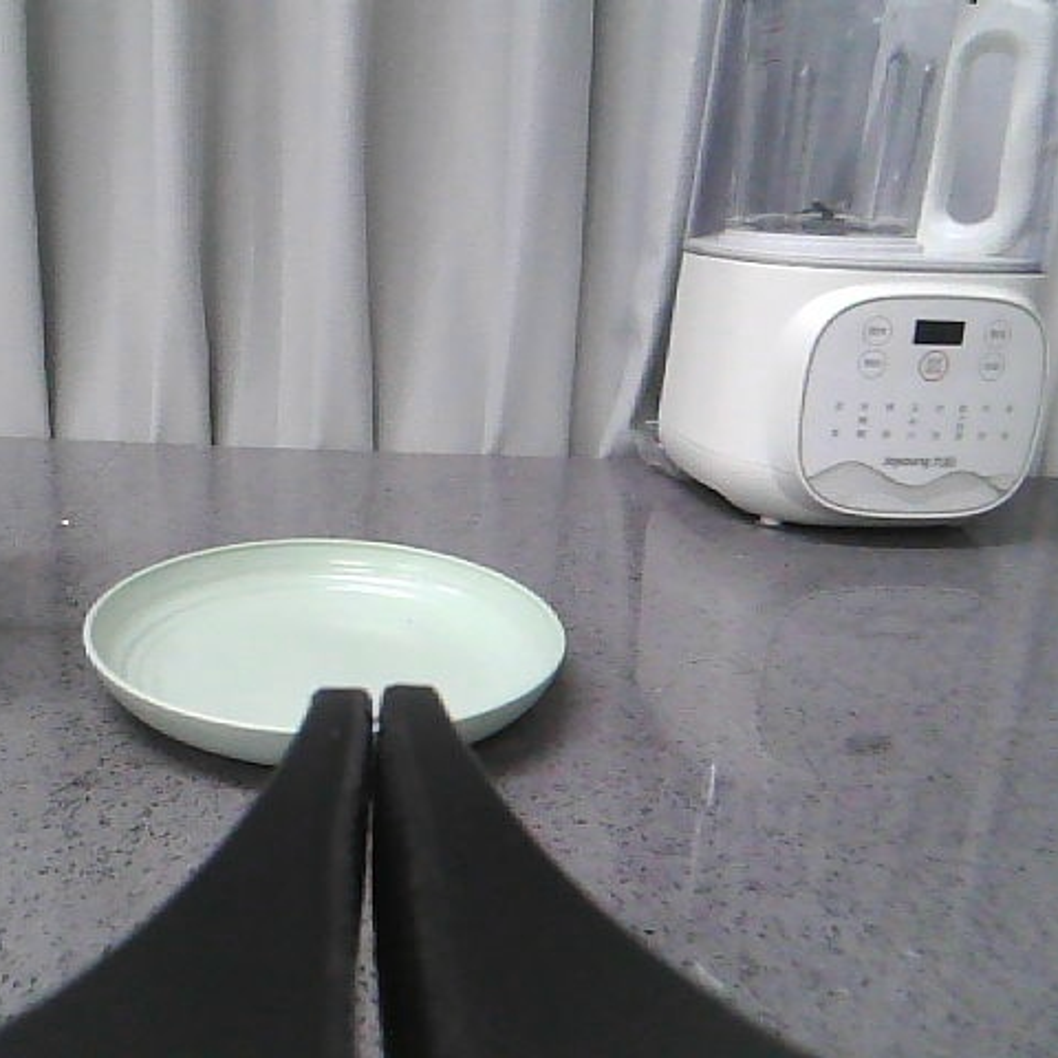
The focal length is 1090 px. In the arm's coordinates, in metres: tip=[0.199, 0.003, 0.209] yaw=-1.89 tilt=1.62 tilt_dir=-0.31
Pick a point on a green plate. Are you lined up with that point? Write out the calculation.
Green plate: pixel (314, 627)
Where the gripper would land, going straight down: below the picture
Offset right in the picture ~ -0.023 m
Offset up in the picture ~ 0.349 m
Picture right, in the arm's axes = (cos(yaw), sin(yaw)) = (cos(-1.89), sin(-1.89)) = (-0.314, -0.949)
Picture up, in the arm's axes = (-sin(yaw), cos(yaw)) = (0.949, -0.314)
Move = offset right * picture right + offset up * picture up = -0.023 * (-0.314, -0.949) + 0.349 * (0.949, -0.314) = (0.338, -0.088) m
New position = tip + move = (0.199, 0.003) + (0.338, -0.088) = (0.537, -0.085) m
Length of the move = sqrt(0.338**2 + (-0.088)**2) = 0.349 m
Lined up (within 0.02 m)? 0.349 >= 0.02, so no
